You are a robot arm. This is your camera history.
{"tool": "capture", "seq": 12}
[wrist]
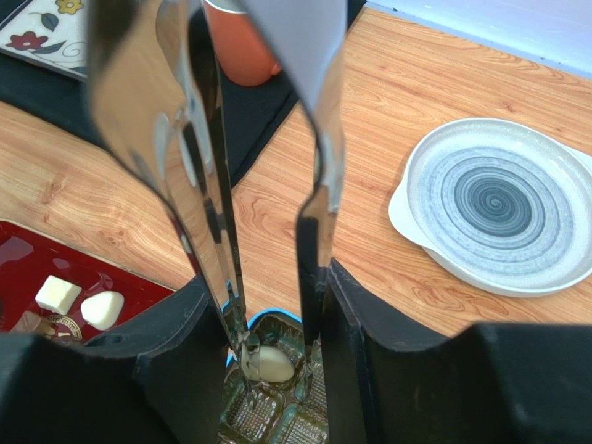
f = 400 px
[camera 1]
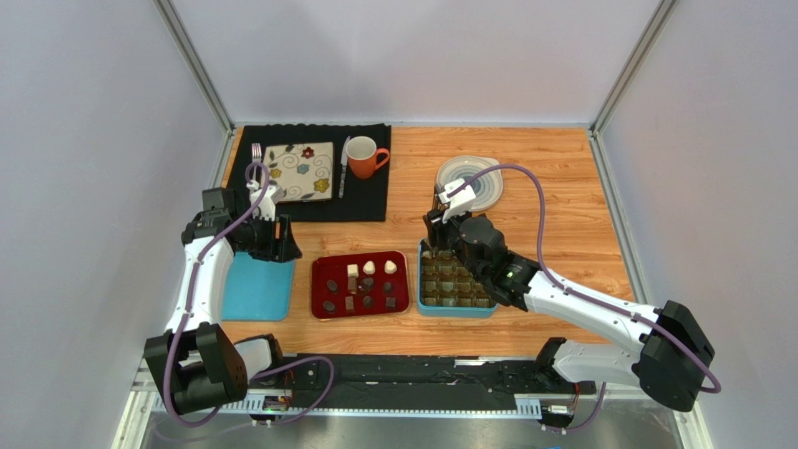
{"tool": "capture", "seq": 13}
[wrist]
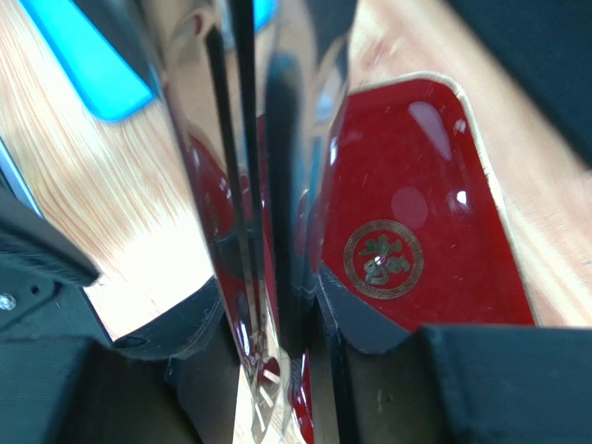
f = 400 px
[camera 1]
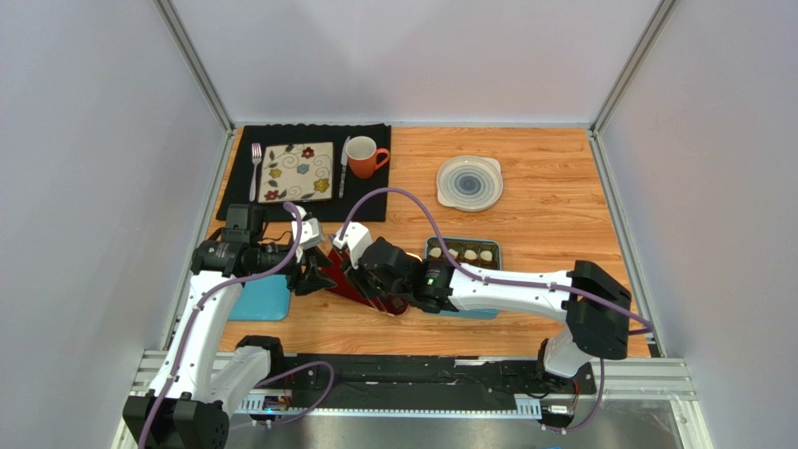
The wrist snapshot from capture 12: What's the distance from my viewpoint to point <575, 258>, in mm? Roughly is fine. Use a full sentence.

The scene depth at point <575, 258> is 365 millimetres.

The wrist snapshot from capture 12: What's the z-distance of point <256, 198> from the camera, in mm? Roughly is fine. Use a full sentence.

Seen from the camera, point <256, 198> lies at a depth of 393 millimetres.

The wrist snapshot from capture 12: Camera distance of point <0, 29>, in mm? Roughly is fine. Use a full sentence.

The camera is separated from point <0, 29> by 457 millimetres.

